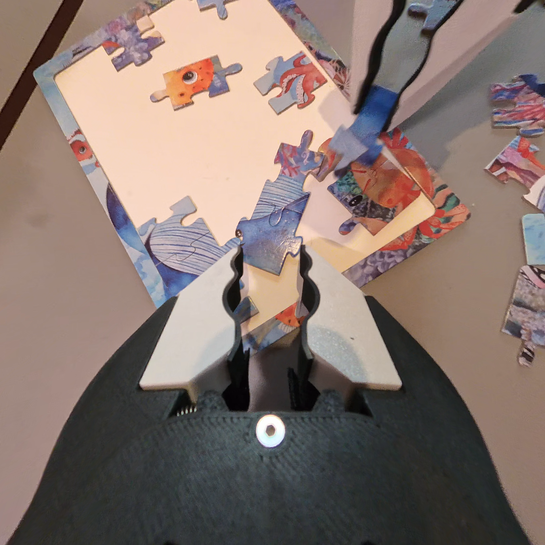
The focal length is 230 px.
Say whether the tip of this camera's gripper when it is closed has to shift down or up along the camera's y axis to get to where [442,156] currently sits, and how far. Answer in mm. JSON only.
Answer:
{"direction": "up", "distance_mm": 67}

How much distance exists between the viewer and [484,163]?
0.16 meters

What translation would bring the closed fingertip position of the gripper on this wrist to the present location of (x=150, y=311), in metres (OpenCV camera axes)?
(-0.087, 0.043, 0.011)

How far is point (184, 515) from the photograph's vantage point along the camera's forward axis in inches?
1.52

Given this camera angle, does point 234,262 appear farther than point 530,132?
No

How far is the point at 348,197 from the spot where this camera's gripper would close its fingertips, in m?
0.07

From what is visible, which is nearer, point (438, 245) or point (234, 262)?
point (234, 262)

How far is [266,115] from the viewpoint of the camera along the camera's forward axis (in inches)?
6.95

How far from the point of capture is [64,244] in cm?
17.5

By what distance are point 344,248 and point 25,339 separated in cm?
24.0

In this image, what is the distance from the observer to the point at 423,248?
154 millimetres

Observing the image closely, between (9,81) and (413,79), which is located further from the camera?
(9,81)

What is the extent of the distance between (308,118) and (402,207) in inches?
3.80

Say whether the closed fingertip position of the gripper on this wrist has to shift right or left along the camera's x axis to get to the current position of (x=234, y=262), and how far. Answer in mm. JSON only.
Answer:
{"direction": "left", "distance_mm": 20}

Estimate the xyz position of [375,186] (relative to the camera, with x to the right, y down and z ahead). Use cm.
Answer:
(7.3, -6.1, 16.2)

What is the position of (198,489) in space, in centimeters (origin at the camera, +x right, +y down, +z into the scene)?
(-1.3, 3.9, 4.1)

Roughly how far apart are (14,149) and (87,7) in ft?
0.47

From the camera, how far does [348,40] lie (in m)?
0.18

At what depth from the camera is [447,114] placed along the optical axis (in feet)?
0.54

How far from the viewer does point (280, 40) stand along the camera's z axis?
184 mm

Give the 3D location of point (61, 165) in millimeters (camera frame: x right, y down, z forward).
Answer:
(-170, -87, 185)

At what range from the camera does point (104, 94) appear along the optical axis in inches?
7.51

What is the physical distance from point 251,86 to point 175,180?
0.10 meters

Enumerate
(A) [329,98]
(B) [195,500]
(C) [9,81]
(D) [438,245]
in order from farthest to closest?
(C) [9,81] → (A) [329,98] → (D) [438,245] → (B) [195,500]

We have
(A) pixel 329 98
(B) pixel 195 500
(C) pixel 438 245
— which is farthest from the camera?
(A) pixel 329 98

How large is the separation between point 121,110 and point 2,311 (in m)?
0.18

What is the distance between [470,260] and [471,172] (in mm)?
63
